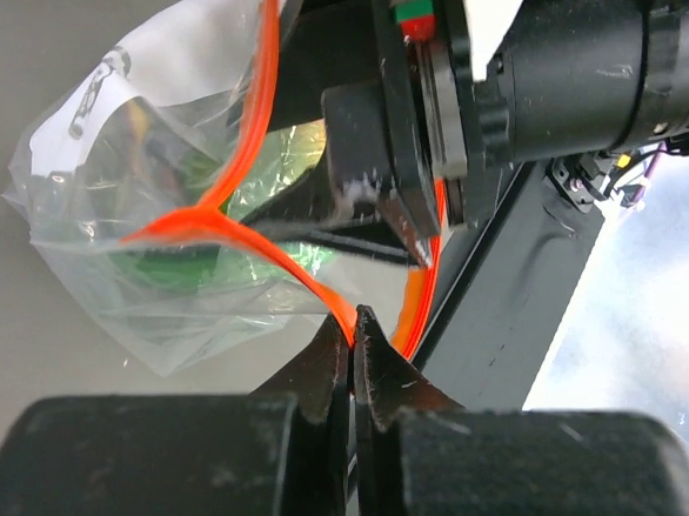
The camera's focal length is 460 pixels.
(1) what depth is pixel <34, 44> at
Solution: 24.4cm
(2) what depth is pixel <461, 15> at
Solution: 8.4cm
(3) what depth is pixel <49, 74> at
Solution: 24.7cm
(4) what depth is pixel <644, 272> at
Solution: 52.9cm
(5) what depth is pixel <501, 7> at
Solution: 8.8cm
